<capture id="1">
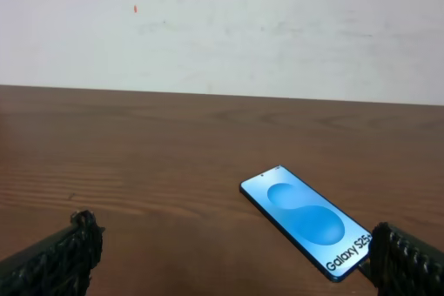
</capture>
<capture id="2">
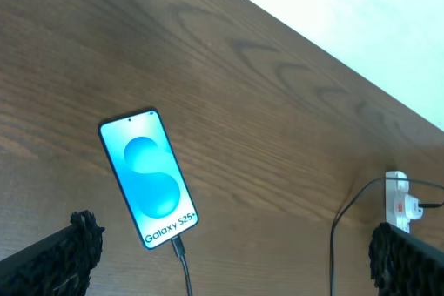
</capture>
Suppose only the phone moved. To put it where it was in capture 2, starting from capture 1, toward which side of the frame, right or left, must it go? left
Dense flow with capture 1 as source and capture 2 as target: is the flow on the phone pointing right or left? left
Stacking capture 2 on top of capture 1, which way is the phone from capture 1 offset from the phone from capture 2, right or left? right
